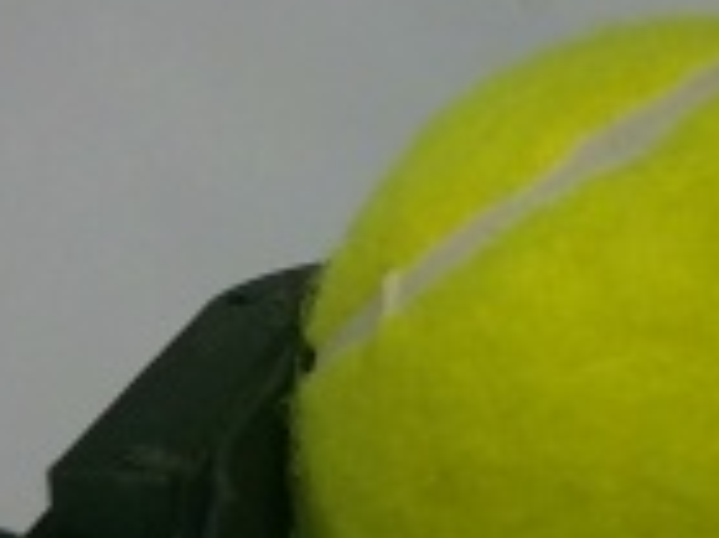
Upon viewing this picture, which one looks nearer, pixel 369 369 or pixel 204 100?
pixel 369 369

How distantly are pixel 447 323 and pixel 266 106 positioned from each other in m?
0.187

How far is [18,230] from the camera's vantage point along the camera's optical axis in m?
0.245

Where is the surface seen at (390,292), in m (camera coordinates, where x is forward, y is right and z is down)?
(0.076, 0.002, 0.002)

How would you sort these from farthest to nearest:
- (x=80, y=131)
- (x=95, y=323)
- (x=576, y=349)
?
(x=80, y=131) → (x=95, y=323) → (x=576, y=349)

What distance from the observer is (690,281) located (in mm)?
65

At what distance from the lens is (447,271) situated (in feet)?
0.240

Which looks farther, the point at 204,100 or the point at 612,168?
the point at 204,100

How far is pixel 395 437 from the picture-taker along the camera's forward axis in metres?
0.074

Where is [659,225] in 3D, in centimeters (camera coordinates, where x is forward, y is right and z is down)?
(6.7, 1.8, -0.3)

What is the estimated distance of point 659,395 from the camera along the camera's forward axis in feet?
0.210

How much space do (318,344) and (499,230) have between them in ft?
0.062

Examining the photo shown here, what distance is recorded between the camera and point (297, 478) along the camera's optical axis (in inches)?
3.30

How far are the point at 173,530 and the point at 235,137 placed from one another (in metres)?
0.184

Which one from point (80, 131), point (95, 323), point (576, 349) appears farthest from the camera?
point (80, 131)

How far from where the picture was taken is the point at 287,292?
0.097 m

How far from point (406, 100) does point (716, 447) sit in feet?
0.631

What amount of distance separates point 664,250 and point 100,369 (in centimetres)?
17.6

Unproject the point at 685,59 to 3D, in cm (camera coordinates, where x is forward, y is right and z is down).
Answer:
(7.3, 2.2, -1.4)

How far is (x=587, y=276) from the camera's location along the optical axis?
6.8 cm

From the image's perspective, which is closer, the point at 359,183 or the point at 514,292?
the point at 514,292

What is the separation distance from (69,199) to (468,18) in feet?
0.305

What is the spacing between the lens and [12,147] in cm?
25.5
